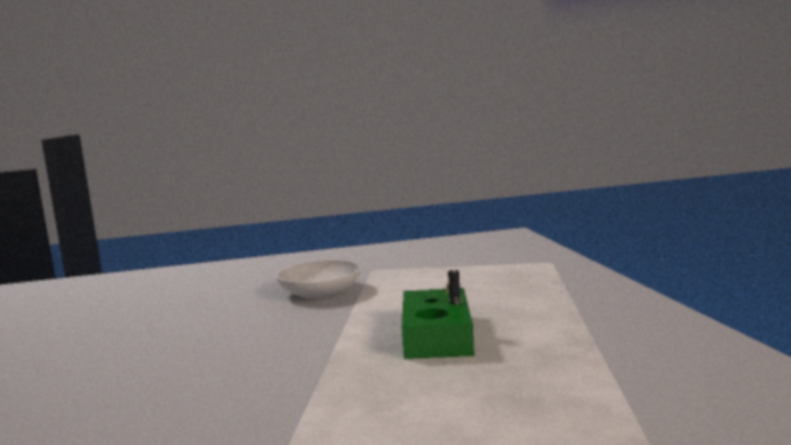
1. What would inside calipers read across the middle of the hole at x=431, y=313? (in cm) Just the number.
3.2
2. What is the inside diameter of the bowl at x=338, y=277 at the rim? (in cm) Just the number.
10.2
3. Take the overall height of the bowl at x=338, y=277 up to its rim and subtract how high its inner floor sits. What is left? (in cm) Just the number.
2.5
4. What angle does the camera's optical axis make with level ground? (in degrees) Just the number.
11
